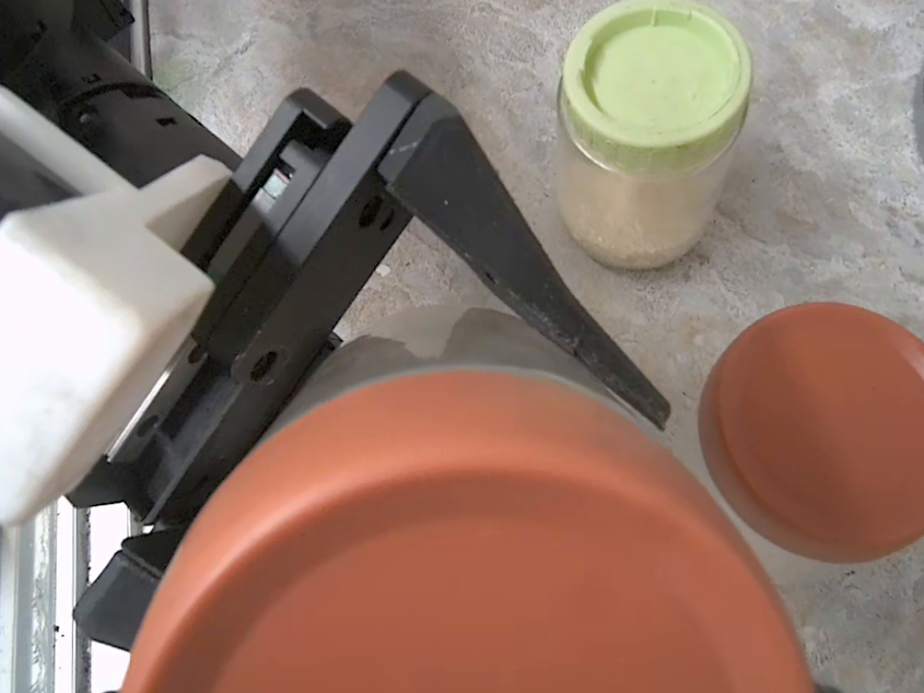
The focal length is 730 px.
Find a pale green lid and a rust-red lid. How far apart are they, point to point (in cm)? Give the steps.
Pale green lid: at (657, 61), depth: about 33.5 cm
Rust-red lid: at (468, 690), depth: about 8.0 cm
Offset in the image plane: about 17.0 cm
Depth offset = 33.5 - 8.0 = 25.5 cm
Straight-line distance = sqrt(offset in the image plane^2 + depth offset^2) = sqrt(17.0^2 + 25.5^2) = 30.6 cm
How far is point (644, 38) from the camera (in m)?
0.343
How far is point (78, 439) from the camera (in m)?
0.092
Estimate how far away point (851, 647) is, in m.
0.323
